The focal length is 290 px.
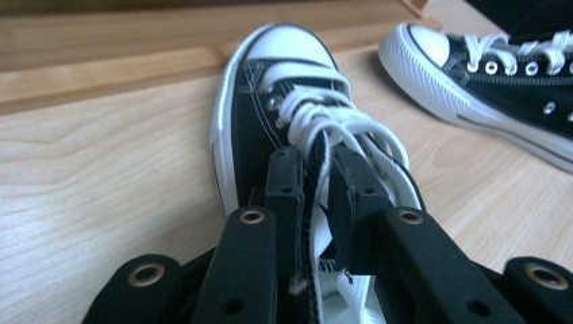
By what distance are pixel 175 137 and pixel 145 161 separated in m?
0.023

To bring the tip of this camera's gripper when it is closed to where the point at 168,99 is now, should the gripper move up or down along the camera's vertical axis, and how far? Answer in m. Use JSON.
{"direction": "up", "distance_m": 0.049}

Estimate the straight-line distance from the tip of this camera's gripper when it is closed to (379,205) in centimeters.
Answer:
4.0

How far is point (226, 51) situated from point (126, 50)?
6.8cm

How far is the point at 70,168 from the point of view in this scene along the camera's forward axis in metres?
0.149

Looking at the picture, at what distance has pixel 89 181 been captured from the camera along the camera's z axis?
148 mm

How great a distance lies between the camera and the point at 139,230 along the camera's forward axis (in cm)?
14.2

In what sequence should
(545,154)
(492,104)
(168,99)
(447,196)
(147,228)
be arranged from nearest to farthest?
(147,228)
(168,99)
(447,196)
(492,104)
(545,154)

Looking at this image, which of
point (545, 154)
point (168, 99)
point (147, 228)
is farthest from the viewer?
point (545, 154)

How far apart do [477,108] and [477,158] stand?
44 millimetres

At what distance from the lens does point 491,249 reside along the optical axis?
0.665ft

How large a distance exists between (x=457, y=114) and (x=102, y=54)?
282mm

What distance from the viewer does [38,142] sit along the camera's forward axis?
15.1 centimetres

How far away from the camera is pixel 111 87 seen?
176mm

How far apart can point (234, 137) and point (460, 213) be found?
0.174 metres

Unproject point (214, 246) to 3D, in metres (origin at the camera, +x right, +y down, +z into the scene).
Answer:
(-0.037, 0.043, 0.148)

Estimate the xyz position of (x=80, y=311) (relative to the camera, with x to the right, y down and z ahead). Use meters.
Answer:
(-0.084, 0.060, 0.118)

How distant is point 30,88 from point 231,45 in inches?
5.05

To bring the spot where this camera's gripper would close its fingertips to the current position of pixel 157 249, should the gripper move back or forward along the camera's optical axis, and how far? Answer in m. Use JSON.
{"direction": "forward", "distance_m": 0.026}

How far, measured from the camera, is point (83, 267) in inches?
4.99

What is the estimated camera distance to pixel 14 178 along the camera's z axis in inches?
5.45

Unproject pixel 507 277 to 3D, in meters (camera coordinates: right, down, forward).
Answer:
(0.043, 0.023, 0.057)

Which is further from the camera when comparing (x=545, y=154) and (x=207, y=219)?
(x=545, y=154)

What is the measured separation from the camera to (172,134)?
7.00 inches

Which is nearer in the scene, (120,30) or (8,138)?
(8,138)

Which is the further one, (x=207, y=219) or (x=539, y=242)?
(x=539, y=242)

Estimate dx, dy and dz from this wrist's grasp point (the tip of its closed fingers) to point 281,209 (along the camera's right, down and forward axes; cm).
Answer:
(-1.1, 0.5, -3.8)
